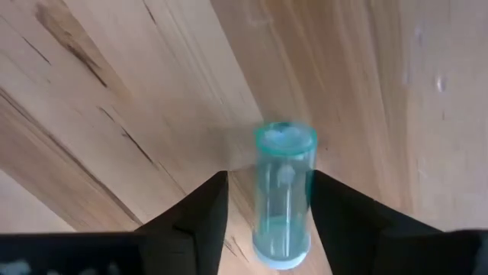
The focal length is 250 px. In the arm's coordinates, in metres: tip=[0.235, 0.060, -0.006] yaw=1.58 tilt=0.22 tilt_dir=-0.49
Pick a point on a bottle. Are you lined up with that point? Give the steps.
Bottle: at (285, 138)
Going straight down, the gripper lands at: (272, 179)
Error right in the picture ≈ 0.003 m
Error up in the picture ≈ 0.024 m
Picture right, in the arm's axes = (cos(yaw), sin(yaw)) = (cos(1.58), sin(1.58)) = (-0.009, 1.000)
Picture up, in the arm's axes = (-sin(yaw), cos(yaw)) = (-1.000, -0.009)
Move = error right · picture right + error up · picture up = 0.003 · (-0.009, 1.000) + 0.024 · (-1.000, -0.009) = (-0.024, 0.003) m
Target = tip + move = (0.235, 0.060) + (-0.024, 0.003) = (0.211, 0.063) m
Length of the move = √((-0.024)² + 0.003²) = 0.024 m
Lined up (within 0.02 m)? 0.024 ≥ 0.02, so no
